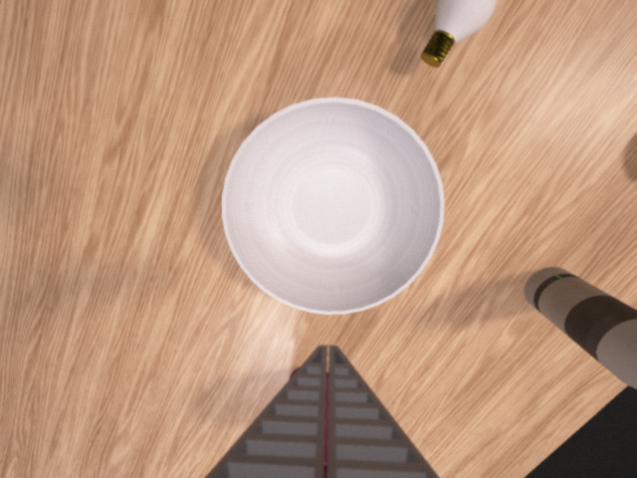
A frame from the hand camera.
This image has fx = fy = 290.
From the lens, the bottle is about 8.6 in away.
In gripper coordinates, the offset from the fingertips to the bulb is 3.2 in right, 6.5 in up and 5.1 in forward.
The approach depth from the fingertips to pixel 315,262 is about 6.1 in.
